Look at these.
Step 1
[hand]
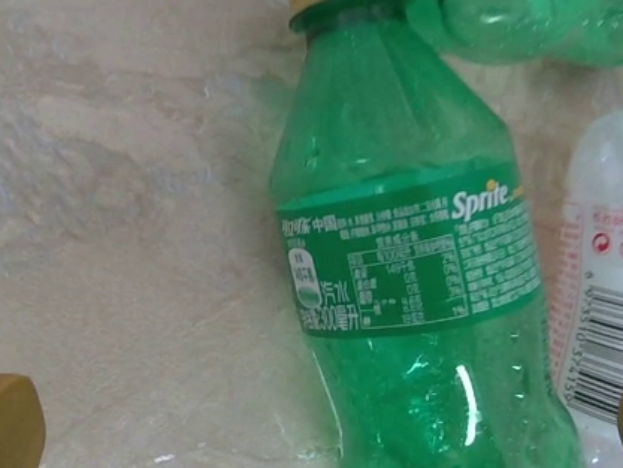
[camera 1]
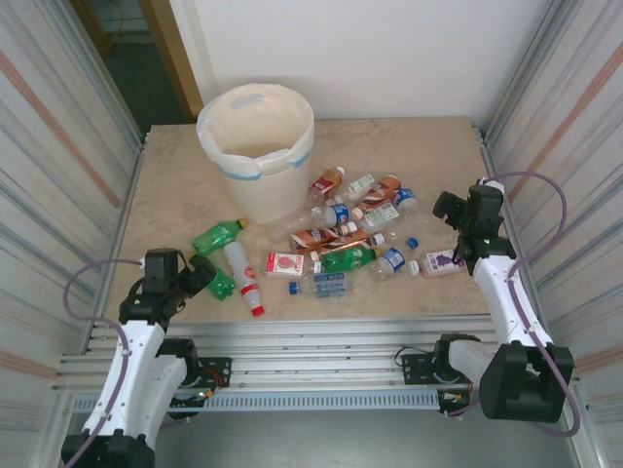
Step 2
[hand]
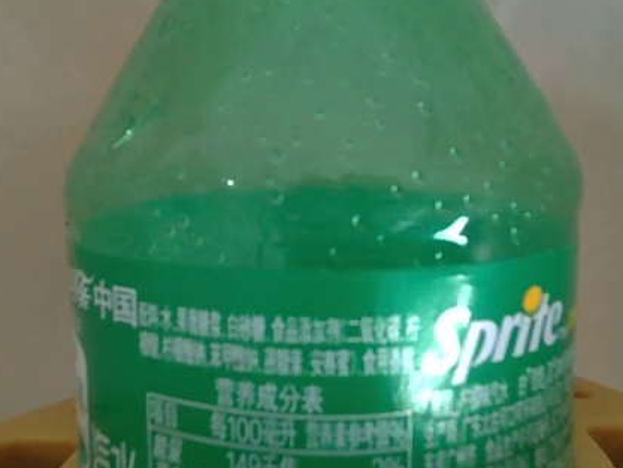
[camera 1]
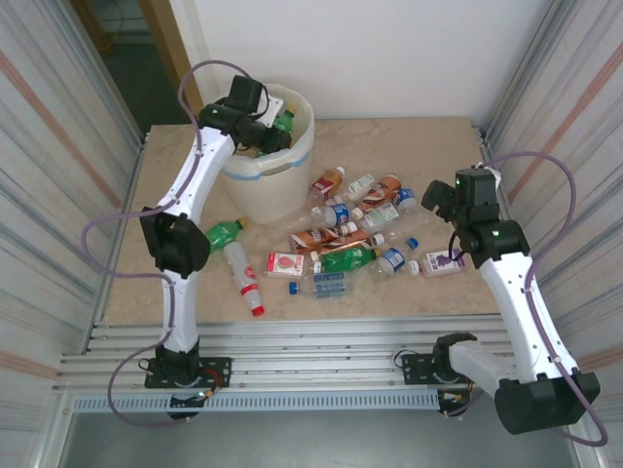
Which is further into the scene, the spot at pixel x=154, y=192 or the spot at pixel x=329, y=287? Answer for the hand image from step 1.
the spot at pixel x=154, y=192

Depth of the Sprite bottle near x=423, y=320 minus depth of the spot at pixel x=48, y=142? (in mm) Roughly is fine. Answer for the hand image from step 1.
-25 millimetres

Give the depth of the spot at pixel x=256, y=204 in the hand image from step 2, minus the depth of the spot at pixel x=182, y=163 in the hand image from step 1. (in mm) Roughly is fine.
-114 millimetres

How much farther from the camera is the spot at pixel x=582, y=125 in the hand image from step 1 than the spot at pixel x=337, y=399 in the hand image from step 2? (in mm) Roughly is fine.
157 millimetres

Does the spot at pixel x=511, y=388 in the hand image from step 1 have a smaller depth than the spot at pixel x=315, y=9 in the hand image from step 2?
no

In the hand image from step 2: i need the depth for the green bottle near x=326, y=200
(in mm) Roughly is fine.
48 millimetres

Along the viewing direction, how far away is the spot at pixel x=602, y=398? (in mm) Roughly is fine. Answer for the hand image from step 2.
72 millimetres

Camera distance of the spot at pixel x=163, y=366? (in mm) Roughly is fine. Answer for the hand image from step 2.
49 millimetres

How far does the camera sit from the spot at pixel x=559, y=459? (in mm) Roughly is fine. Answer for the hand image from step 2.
57 millimetres

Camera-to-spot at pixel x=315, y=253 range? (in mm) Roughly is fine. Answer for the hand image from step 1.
132 millimetres

